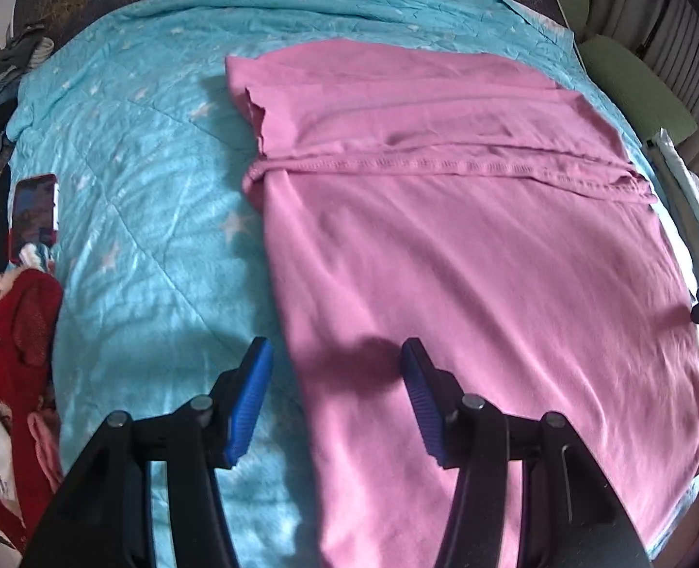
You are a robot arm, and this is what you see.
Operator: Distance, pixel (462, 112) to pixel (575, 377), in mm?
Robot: 199
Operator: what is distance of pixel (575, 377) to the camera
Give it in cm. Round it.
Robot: 12
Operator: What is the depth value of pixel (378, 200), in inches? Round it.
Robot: 6
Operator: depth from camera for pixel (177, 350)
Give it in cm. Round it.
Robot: 13
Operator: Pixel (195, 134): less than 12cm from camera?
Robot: Nope
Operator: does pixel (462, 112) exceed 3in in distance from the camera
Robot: Yep
